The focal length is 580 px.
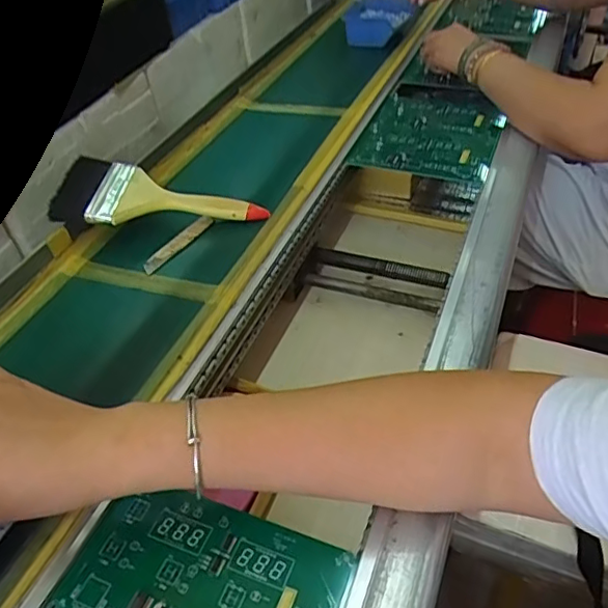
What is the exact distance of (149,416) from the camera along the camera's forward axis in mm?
350

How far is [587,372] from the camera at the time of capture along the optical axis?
0.790 meters

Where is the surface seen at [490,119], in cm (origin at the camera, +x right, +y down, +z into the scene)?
(29.1, -28.7, 91.0)

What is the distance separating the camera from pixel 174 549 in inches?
15.17

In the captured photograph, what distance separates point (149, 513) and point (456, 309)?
30.6 cm

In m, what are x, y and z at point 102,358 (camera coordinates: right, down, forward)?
(-0.181, 0.049, 0.524)

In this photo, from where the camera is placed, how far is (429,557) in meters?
0.359

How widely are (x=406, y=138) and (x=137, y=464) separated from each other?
66.5 centimetres

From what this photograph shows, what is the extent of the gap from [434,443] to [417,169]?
520mm

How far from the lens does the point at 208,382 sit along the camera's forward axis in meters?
0.508

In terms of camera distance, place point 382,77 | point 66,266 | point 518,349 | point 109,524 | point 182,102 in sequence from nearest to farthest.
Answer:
point 109,524 < point 66,266 < point 518,349 < point 382,77 < point 182,102

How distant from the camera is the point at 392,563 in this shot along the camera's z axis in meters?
0.356

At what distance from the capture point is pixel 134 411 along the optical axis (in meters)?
0.357

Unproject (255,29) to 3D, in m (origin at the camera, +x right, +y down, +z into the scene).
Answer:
(-0.110, -0.623, 1.325)

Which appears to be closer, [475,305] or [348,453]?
[348,453]

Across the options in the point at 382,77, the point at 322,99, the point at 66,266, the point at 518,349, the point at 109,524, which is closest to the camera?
the point at 109,524

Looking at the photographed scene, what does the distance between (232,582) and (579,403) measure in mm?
234

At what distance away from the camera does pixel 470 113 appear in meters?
0.941

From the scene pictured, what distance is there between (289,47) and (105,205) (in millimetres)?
677

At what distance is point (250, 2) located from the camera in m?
1.282

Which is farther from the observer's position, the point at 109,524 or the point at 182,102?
the point at 182,102

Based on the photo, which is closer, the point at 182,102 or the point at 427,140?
the point at 427,140

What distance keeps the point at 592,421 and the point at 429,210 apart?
2.007 ft
